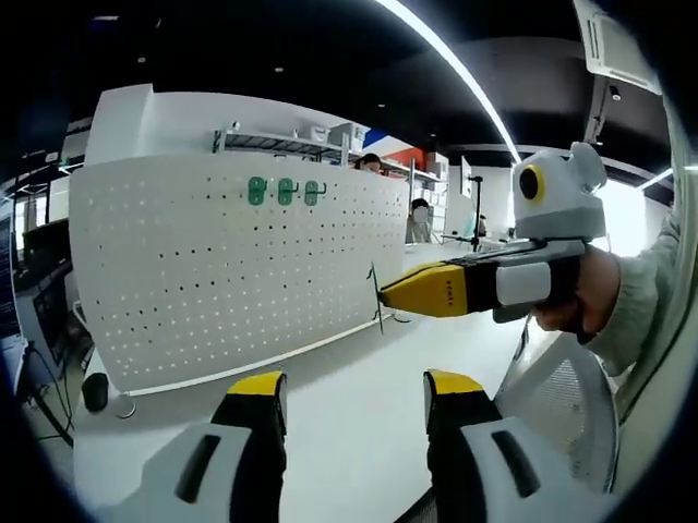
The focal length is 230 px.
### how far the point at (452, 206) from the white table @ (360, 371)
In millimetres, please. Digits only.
5368

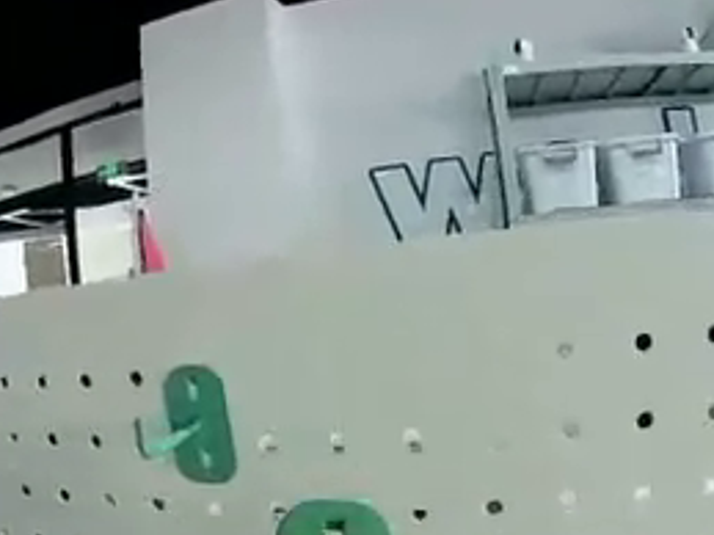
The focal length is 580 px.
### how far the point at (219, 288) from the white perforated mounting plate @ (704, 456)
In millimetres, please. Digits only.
176

